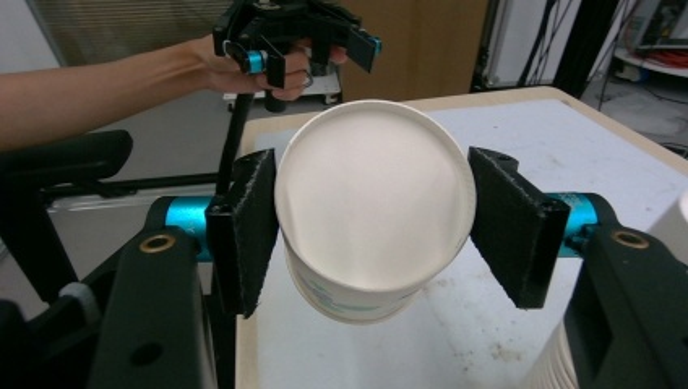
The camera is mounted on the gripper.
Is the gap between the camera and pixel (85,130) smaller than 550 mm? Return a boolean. true
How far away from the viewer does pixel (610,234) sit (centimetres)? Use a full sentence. From where the picture was taken, pixel (610,234) is about 7.2 cm away.
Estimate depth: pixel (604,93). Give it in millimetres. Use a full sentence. From the viewpoint of this photo, pixel (604,93) is 2269 mm away.
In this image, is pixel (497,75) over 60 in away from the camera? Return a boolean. true
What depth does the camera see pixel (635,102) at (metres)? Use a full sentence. Pixel (635,102) appears at a camera distance of 2.146 m.
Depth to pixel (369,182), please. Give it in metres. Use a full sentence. Looking through the camera, pixel (369,182) is about 0.100 m away.
